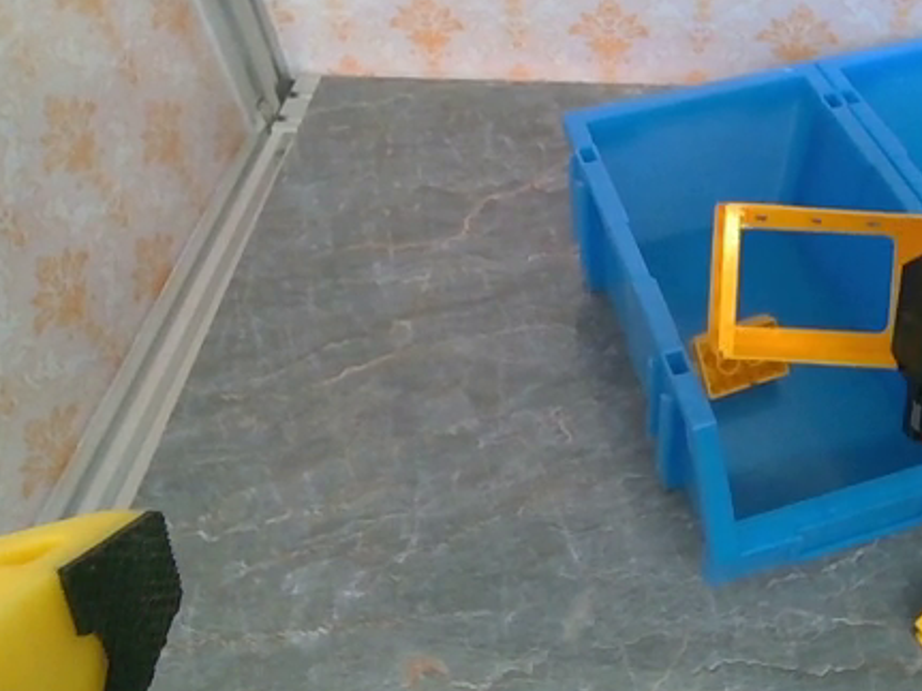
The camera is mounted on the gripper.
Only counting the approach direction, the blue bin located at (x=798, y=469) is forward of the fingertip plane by 0.28 meters.
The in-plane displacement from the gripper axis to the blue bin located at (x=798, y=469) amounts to 0.11 meters to the right and 0.23 meters down.
